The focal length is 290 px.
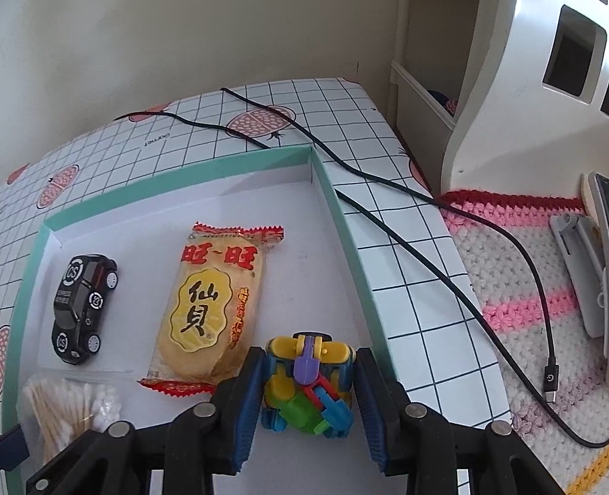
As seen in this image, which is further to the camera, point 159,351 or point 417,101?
point 417,101

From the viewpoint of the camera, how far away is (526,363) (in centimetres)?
13.2

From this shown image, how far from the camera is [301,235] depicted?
0.599 feet

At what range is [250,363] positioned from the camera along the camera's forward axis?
101 millimetres

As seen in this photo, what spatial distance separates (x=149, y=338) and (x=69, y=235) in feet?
0.449

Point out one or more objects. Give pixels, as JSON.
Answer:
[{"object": "black cable", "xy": [396, 182]}]

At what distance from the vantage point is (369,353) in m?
0.109

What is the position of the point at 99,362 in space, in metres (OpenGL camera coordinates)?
(-0.124, -0.066, -0.134)

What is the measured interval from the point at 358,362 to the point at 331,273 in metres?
0.069

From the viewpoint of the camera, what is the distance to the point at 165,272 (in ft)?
0.556

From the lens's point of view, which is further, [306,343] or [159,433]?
[306,343]

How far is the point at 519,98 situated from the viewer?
0.132 meters

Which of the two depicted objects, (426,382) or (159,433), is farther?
(426,382)

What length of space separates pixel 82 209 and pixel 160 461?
0.203 meters

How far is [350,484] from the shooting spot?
9.9 centimetres

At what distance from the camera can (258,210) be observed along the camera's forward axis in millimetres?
196

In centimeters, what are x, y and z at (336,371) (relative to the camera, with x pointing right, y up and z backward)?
(1.2, -4.6, -10.2)

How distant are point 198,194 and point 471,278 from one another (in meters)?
0.198
